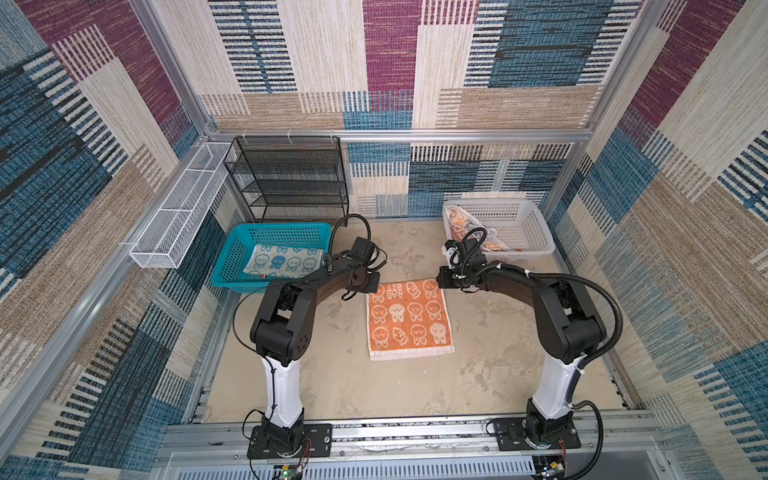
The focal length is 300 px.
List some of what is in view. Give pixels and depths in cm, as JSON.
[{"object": "black wire shelf rack", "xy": [281, 179], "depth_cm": 111.5}, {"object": "aluminium frame post", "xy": [551, 208], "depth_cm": 120.3}, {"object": "white wire mesh tray", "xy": [193, 192], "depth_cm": 83.0}]
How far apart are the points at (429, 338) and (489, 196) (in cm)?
61.6
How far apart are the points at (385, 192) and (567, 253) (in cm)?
71.7
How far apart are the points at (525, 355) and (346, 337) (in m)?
0.531
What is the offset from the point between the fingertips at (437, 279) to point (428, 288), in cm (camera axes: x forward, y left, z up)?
0.0, 2.9, -3.0
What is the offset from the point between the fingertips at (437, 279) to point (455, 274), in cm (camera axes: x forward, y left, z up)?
-13.1, -3.1, 2.7
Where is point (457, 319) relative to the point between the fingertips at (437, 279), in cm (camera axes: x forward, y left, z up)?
-5.5, -5.5, -11.9
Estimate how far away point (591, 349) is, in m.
0.536
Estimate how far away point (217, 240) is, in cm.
101.6
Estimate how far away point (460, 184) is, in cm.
115.1
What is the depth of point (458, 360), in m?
0.877
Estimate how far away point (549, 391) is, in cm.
61.3
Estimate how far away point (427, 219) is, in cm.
126.0
